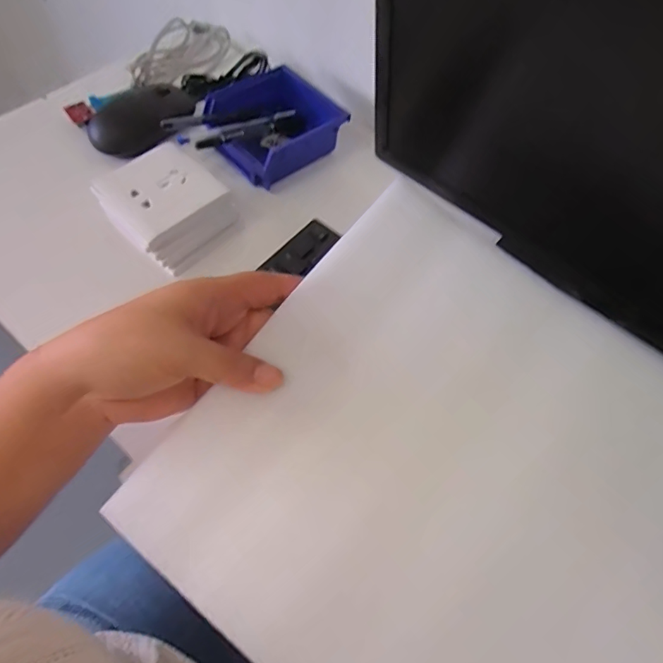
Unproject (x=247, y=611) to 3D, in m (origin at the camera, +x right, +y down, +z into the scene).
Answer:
(-0.041, 0.136, 0.243)

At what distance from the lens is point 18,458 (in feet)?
0.903

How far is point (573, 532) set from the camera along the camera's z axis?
0.840ft

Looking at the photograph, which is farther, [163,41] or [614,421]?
[163,41]

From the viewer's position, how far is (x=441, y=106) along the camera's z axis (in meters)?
0.434

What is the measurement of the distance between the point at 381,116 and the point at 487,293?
16.6 cm

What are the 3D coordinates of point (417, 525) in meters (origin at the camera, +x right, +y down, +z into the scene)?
(0.045, 0.102, 0.263)

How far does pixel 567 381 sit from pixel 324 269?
154 millimetres

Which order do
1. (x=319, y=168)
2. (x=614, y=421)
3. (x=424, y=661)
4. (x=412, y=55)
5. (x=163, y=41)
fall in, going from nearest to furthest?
(x=424, y=661) → (x=614, y=421) → (x=412, y=55) → (x=319, y=168) → (x=163, y=41)

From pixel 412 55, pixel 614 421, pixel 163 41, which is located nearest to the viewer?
pixel 614 421

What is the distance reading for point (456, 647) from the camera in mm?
246

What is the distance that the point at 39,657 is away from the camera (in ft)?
0.755

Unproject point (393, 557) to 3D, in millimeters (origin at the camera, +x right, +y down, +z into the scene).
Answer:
(32, 117, 258)

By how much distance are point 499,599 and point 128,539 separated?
0.187m

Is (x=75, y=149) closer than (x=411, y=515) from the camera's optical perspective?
No

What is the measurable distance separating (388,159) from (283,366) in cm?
25.0

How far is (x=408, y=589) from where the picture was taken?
0.254m

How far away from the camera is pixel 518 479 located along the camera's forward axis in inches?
10.50

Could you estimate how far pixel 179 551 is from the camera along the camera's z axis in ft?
0.813

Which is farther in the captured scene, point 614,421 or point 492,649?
point 614,421

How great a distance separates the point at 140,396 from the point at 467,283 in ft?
0.648

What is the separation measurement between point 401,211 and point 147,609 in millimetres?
429

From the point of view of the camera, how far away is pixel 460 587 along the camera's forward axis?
25.4 cm
